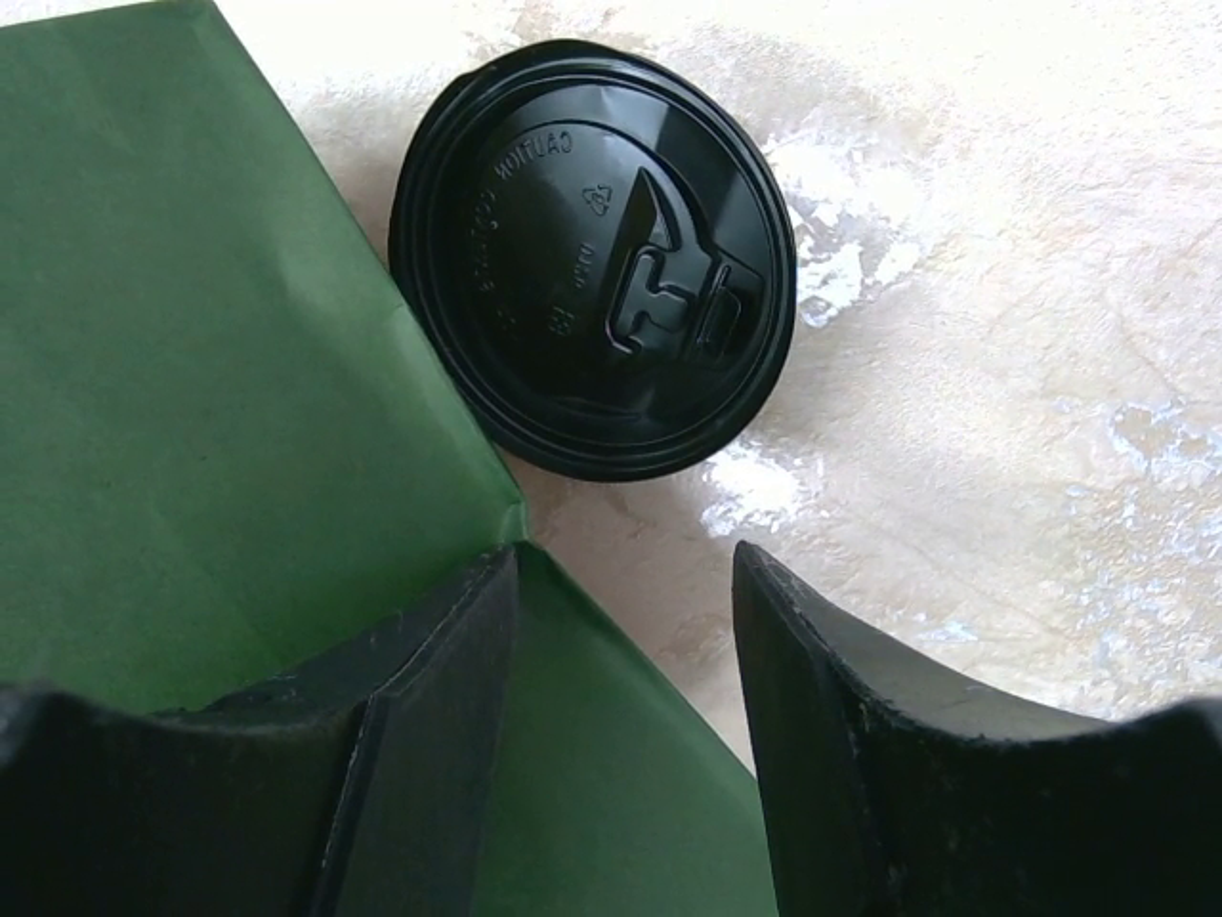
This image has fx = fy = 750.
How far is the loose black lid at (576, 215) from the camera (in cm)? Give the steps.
True size ≈ 9.3 cm
Edge pixels: (487, 65), (715, 449)
Size in the image = √((715 − 487)² + (449 − 65)²) = 447 px
Distance = focal length × true size ÷ size in the image = 750 × 9.3 ÷ 447 = 15.6 cm
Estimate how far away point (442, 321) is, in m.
0.18
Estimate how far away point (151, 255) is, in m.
0.13
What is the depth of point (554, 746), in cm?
16.0
